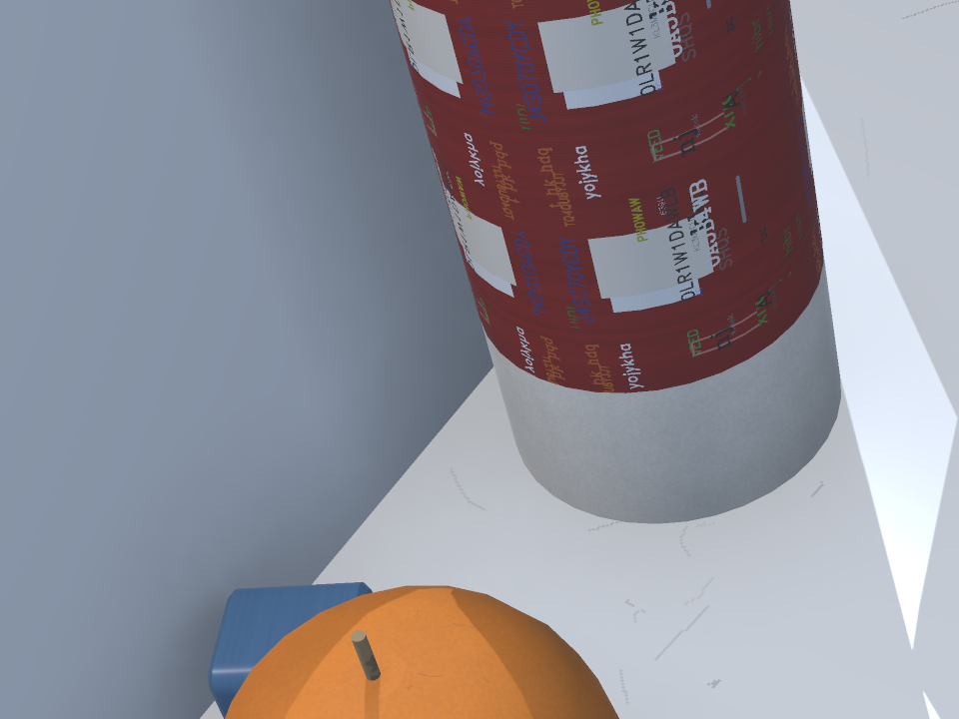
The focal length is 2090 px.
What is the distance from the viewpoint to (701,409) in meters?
0.43

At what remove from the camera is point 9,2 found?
35.0cm

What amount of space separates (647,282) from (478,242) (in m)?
0.04

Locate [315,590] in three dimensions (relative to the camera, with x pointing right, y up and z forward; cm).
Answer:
(-3.4, -4.7, 42.7)

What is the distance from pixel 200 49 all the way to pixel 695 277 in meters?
0.10

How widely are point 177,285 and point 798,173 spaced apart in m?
0.12

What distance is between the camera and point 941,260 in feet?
1.64

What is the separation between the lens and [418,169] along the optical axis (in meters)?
0.46

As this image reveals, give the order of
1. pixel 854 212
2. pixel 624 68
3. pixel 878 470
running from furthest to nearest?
pixel 854 212
pixel 878 470
pixel 624 68

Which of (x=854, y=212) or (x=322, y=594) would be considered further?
(x=854, y=212)

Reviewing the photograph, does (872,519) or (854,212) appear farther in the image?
(854,212)

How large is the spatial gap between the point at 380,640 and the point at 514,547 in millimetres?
108

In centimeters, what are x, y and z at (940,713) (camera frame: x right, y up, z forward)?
(8.9, -6.8, 40.4)

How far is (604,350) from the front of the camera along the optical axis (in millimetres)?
422

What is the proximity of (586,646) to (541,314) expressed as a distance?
0.07m

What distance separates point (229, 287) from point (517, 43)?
0.269ft

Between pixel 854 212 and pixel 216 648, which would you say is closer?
pixel 216 648

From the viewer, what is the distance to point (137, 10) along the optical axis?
1.233ft

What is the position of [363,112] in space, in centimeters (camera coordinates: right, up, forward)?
(-2.4, 5.2, 43.8)

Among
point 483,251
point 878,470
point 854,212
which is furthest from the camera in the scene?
point 854,212

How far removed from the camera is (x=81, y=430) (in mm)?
391

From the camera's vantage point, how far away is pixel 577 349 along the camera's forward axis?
0.42 metres

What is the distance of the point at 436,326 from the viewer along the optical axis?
48.0 centimetres
